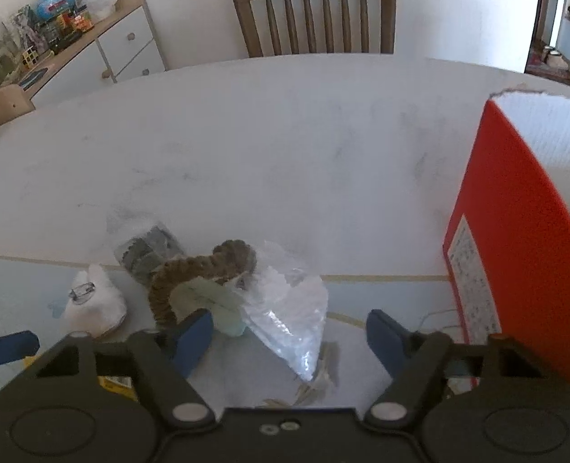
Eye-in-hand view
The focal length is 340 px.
> The spot at (x=114, y=86) farther than the spot at (x=473, y=122) by?
By about 6.4 inches.
> hey which is further back, the spot at (x=536, y=63) or the spot at (x=113, y=117)
The more distant is the spot at (x=536, y=63).
> Need the closer of the spot at (x=323, y=342) and the spot at (x=439, y=453) to the camera.
The spot at (x=439, y=453) is closer.
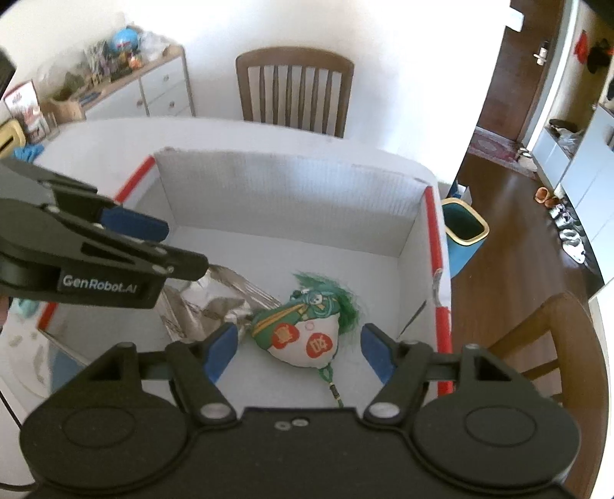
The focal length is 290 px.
> The spot at (x=482, y=175) farther than the spot at (x=93, y=103) by?
By about 42.7 inches.
> hey which is further back, the spot at (x=437, y=154) or the spot at (x=491, y=106)
The more distant is the spot at (x=491, y=106).
> Need the closer of the spot at (x=495, y=79) and the spot at (x=152, y=464) to the camera.
The spot at (x=152, y=464) is closer.
